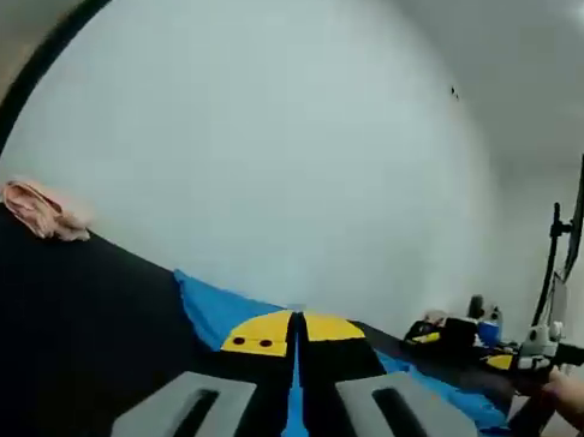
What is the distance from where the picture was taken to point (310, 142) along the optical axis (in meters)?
0.76

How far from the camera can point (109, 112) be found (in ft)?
1.52

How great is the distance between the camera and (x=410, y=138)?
3.414 feet

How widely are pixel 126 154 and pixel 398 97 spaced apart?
1.08m

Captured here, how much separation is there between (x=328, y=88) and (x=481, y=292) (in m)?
2.26

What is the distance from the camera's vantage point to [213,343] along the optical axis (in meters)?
0.30

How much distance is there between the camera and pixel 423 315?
1.25 meters

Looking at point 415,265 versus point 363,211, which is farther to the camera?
point 415,265

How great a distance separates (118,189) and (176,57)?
0.38 metres

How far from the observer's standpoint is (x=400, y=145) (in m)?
1.00

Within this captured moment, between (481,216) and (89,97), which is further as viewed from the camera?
(481,216)

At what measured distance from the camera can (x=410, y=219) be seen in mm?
1061

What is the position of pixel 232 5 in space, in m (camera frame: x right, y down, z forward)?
(-0.192, -0.672, 0.580)

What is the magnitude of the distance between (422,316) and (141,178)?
57.82 inches

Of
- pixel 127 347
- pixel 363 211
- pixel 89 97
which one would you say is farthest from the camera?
pixel 363 211

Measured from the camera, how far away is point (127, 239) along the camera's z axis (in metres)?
0.52

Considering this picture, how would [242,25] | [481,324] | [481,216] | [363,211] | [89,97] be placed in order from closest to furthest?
[89,97] < [242,25] < [363,211] < [481,324] < [481,216]

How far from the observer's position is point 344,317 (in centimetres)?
90.3

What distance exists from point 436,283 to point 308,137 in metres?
1.15

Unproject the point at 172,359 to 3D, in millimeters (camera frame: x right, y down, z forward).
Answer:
(-126, 152, 219)

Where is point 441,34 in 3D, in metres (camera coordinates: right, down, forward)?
(1.012, -1.206, 1.138)

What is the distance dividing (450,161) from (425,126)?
32.5cm

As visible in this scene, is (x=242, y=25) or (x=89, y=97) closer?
(x=89, y=97)
